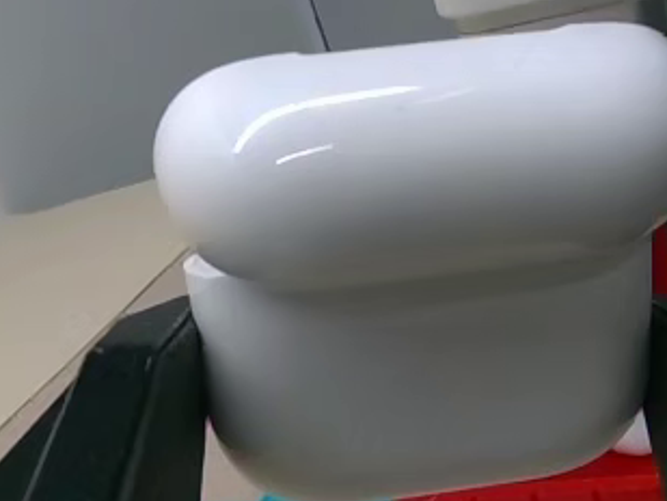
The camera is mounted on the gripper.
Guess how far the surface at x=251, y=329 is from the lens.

~85 mm

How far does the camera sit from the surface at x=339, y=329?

~85 mm

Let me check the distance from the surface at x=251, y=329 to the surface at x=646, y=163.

~40 mm

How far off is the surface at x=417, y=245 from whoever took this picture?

~74 mm

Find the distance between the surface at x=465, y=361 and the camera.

~86 mm

